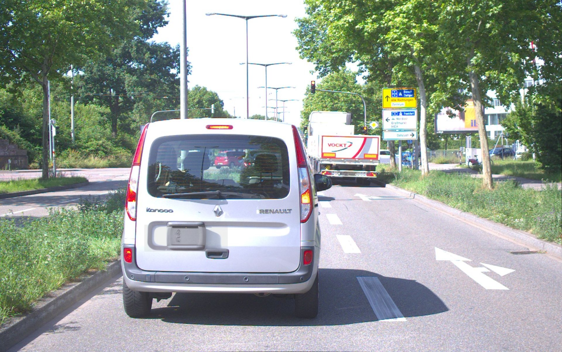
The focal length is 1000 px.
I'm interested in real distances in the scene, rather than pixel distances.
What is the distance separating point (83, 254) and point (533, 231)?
31.5 feet

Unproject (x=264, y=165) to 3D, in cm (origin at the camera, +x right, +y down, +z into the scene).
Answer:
(-14, -7, 976)

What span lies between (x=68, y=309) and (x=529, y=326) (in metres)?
4.16

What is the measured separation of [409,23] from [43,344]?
1405 inches

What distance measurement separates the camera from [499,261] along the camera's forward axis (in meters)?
14.0

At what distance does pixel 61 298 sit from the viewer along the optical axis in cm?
919

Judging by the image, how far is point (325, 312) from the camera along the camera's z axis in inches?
325

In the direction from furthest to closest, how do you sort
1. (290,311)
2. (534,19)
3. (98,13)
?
(98,13), (534,19), (290,311)

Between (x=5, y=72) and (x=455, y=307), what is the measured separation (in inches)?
1652

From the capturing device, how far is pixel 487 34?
2886 centimetres

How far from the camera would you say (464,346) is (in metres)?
7.80

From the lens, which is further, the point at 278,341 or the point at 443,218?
the point at 443,218

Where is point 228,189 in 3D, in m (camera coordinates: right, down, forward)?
(-0.41, 0.14, 8.00)

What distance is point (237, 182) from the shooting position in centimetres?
816

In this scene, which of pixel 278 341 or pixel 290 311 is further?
pixel 290 311

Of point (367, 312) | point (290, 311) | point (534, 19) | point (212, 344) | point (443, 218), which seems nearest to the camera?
point (212, 344)

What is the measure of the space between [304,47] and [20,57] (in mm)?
16569

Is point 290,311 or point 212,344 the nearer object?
point 212,344

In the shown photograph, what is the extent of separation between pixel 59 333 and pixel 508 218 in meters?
13.0

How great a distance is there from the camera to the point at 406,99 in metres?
56.9

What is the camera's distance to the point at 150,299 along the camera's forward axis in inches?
318

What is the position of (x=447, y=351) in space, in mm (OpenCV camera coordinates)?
(1288, 1356, 7647)

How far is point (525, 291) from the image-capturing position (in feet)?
36.3
